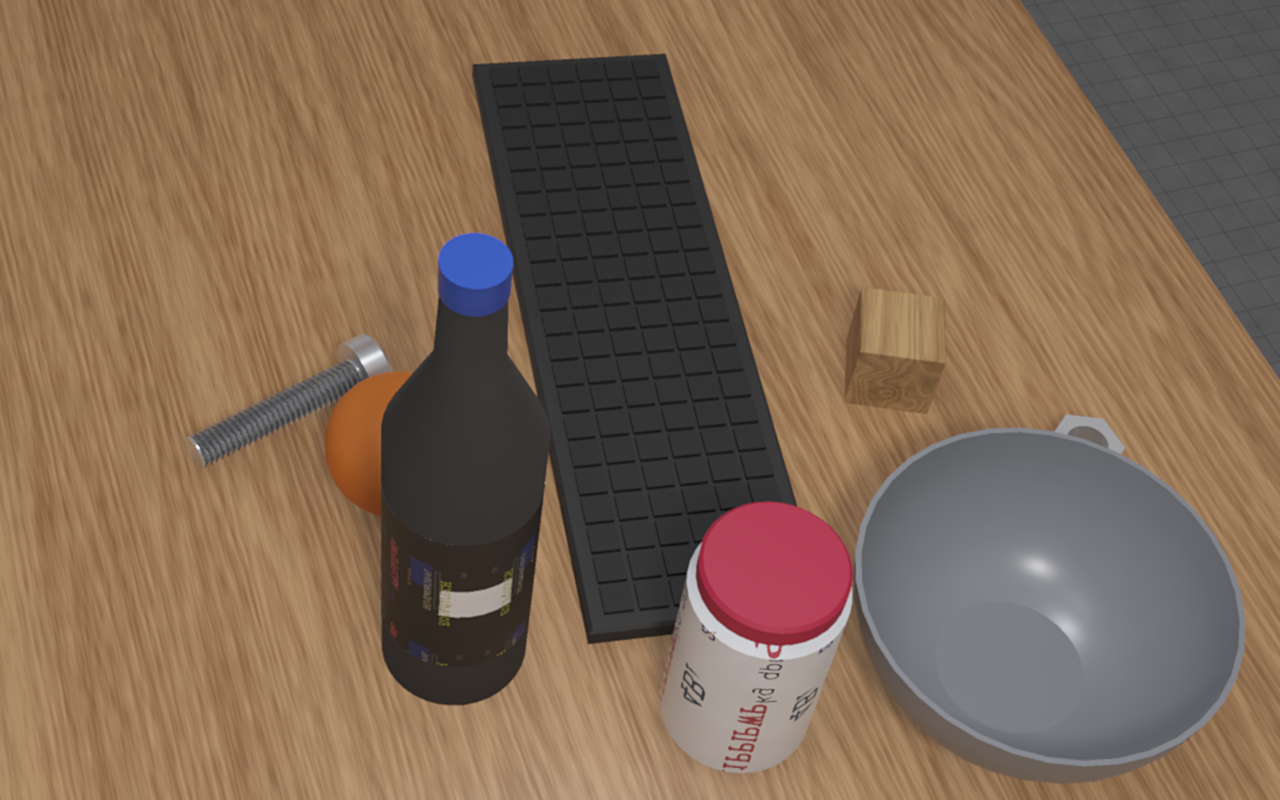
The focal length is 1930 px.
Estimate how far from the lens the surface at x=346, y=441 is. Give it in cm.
As far as I can tell, the surface at x=346, y=441 is 100.7 cm from the camera.

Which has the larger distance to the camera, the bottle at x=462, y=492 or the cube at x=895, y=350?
When the bottle at x=462, y=492 and the cube at x=895, y=350 are compared by camera distance, the farther is the cube.

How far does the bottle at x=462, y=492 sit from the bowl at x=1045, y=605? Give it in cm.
The distance separating the bowl at x=1045, y=605 and the bottle at x=462, y=492 is roughly 37.8 cm.

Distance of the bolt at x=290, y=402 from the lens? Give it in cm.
The camera depth at the bolt at x=290, y=402 is 106.1 cm.

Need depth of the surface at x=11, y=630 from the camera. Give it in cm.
As far as I can tell, the surface at x=11, y=630 is 98.7 cm from the camera.

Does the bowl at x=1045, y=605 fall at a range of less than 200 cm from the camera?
yes

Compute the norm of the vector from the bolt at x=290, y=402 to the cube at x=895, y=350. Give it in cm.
From the bolt at x=290, y=402 to the cube at x=895, y=350 it is 34.2 cm.

